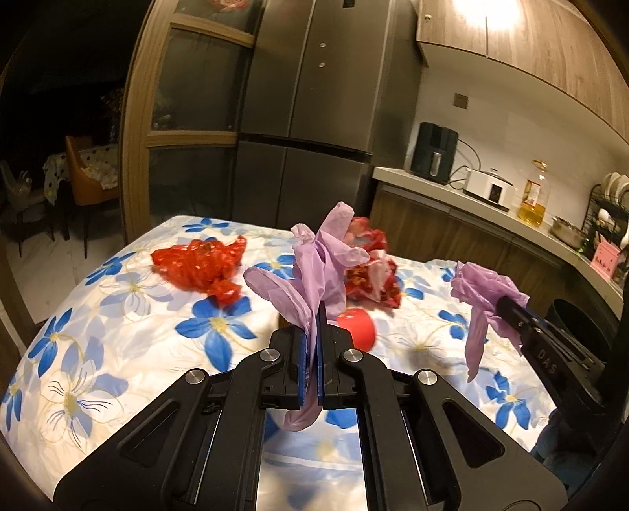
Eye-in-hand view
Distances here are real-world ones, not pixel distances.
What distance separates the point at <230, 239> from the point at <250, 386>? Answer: about 0.412 metres
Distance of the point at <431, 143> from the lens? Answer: about 1.021 metres
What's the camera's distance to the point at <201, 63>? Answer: about 0.821 metres
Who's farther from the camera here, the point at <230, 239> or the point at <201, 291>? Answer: the point at <230, 239>
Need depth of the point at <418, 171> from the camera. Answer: about 1.095 metres
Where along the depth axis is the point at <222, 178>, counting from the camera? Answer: about 1.278 metres
